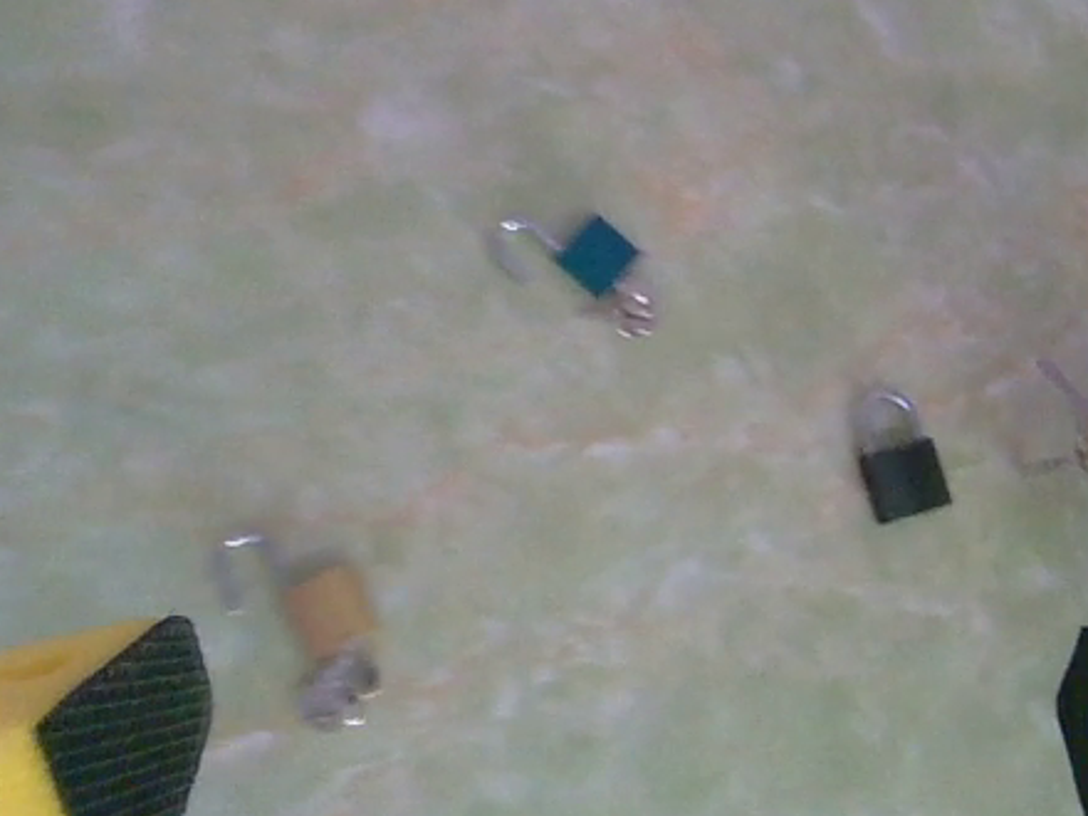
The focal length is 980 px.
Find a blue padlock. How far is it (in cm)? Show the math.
Position in the image: (594, 253)
Edge pixels: (506, 221), (651, 296)
Size in pixels = √((651 - 506)² + (296 - 221)²) = 163 px
Physical size ≈ 6.3 cm
Distance from the camera = focal length × physical size / size in pixels = 980 × 6.3 / 163 = 37.9 cm
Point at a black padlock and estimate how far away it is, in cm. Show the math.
Position in the image: (898, 458)
Edge pixels: (874, 390), (915, 512)
Size in pixels = √((915 - 874)² + (512 - 390)²) = 129 px
Physical size ≈ 5.1 cm
Distance from the camera = focal length × physical size / size in pixels = 980 × 5.1 / 129 = 38.7 cm
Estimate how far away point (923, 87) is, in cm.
44.9
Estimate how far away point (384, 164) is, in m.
0.36
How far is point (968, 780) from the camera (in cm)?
36.9
